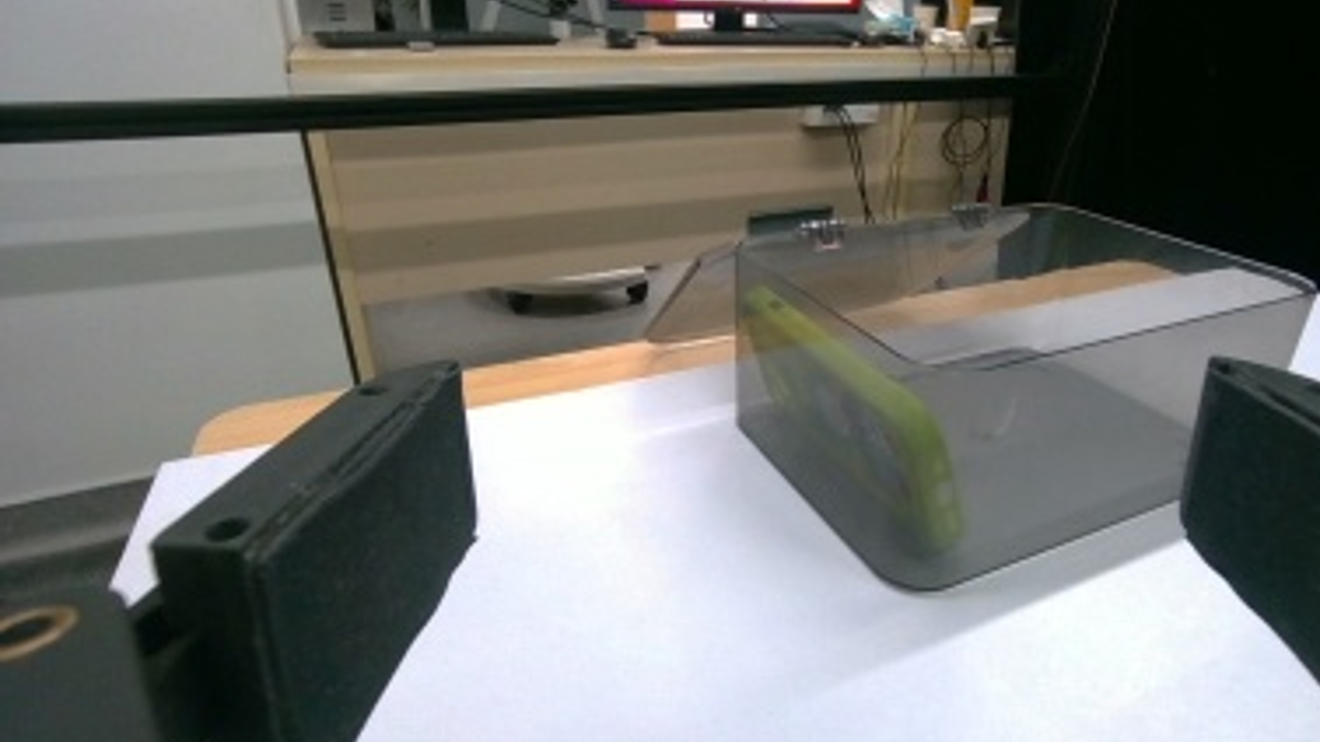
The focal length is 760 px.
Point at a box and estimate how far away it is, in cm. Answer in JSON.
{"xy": [1031, 397], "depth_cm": 27.2}
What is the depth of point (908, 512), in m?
0.28
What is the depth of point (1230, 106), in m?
1.44
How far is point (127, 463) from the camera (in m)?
1.29
